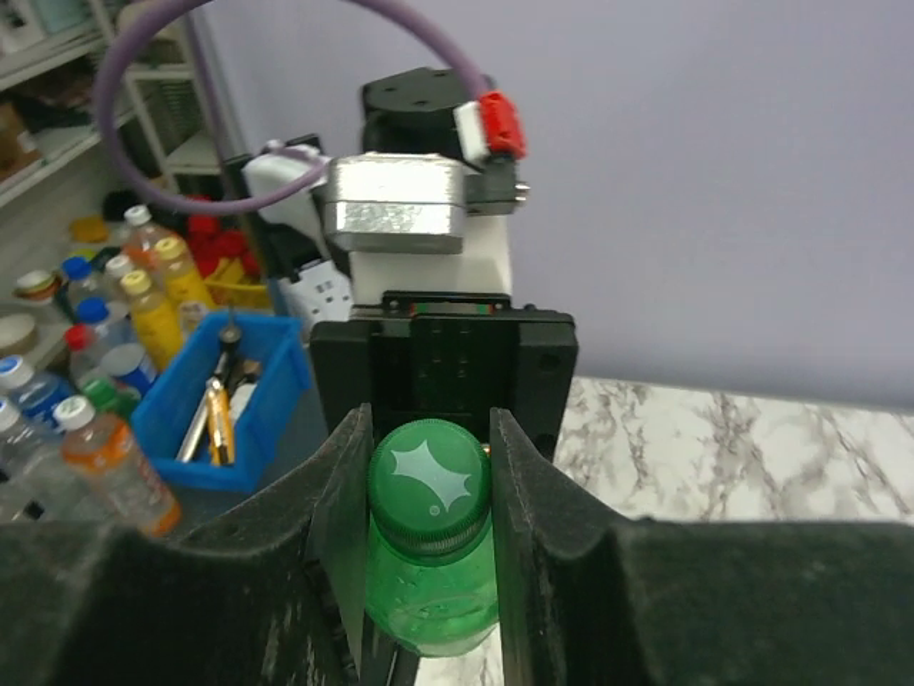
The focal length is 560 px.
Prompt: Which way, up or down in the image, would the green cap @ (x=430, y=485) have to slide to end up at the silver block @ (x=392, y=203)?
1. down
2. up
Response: 2

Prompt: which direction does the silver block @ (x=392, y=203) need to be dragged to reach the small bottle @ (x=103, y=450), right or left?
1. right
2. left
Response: 2

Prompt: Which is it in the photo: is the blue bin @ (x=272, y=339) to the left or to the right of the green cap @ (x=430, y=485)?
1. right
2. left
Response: 2

